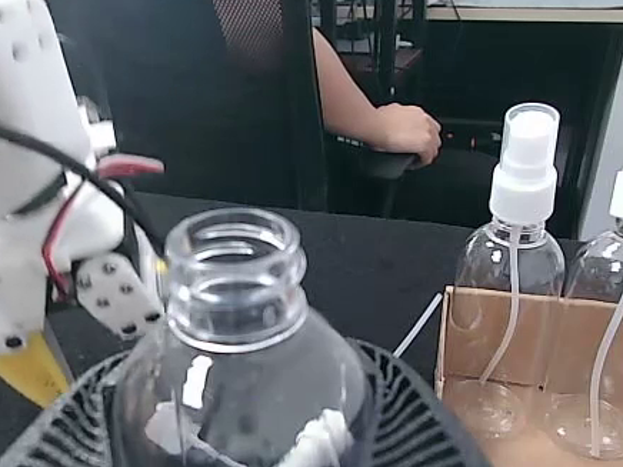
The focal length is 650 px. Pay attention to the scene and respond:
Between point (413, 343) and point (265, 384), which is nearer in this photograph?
point (265, 384)

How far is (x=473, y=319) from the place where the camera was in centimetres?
29.9

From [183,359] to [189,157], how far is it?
0.738 meters

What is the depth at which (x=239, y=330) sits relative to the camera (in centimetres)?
10.1

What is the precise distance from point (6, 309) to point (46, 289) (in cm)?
1.5

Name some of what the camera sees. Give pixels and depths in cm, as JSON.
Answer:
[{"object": "black chair", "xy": [183, 57], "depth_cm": 74.9}]

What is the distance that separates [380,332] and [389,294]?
1.70 inches

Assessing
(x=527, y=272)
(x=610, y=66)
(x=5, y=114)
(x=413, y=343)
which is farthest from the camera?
(x=610, y=66)

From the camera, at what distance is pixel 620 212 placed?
25.2 centimetres

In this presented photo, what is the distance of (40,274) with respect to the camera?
0.691 feet

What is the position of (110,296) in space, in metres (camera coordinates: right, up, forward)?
(-0.071, -0.022, 0.227)

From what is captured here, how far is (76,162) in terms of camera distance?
0.198 meters

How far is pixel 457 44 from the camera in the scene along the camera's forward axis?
1961 millimetres

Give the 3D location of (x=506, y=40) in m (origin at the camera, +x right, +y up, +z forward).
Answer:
(0.565, 0.560, 1.943)

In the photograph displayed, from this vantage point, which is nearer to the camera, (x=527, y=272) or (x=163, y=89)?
(x=527, y=272)

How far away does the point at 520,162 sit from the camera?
0.266 m

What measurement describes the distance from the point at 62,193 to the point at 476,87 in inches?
76.71

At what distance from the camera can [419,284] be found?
1.470ft
